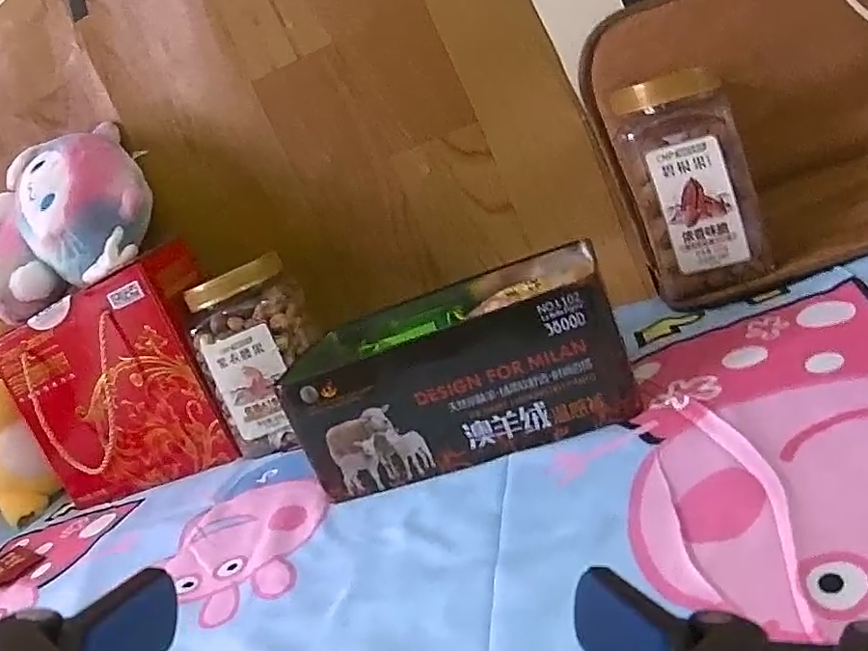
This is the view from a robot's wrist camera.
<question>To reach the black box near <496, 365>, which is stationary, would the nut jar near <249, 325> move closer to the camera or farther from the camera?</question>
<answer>closer</answer>
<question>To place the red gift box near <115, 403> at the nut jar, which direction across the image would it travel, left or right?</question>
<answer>right</answer>
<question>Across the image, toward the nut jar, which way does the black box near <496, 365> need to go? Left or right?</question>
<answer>left</answer>
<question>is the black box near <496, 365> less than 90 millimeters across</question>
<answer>no</answer>
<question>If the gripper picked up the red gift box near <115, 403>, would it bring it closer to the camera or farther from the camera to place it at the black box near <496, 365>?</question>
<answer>closer</answer>
